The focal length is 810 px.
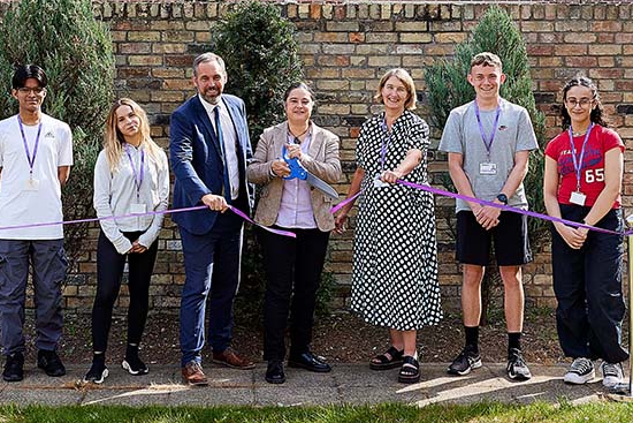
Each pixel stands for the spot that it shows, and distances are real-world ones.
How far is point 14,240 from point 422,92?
3.40 m

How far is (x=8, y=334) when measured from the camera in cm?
496

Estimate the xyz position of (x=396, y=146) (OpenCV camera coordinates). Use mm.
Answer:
(494, -398, 5006)

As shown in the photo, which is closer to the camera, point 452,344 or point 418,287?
point 418,287

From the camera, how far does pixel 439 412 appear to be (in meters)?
4.32

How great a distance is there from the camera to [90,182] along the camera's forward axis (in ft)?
18.5

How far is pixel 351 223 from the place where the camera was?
665 cm

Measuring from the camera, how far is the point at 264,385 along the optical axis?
4878 mm

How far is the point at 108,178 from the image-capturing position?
4.88 metres

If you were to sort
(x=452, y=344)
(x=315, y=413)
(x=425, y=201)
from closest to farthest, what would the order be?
(x=315, y=413) < (x=425, y=201) < (x=452, y=344)

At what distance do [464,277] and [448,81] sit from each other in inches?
67.2

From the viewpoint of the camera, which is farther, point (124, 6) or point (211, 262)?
point (124, 6)

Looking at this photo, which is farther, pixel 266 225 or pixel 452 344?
pixel 452 344

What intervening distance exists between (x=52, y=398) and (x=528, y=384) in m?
2.80

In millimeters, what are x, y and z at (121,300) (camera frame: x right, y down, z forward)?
(-1606, 729, 6654)

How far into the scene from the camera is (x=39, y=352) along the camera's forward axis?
5.10 metres

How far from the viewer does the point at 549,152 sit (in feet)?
16.4

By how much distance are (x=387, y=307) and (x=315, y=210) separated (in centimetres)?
75

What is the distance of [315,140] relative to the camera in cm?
507

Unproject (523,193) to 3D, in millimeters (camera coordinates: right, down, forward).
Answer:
(1286, -115, 5050)

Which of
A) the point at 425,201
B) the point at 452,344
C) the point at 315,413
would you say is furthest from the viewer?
the point at 452,344

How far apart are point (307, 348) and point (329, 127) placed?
2082 millimetres

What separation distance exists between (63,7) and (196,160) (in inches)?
66.5
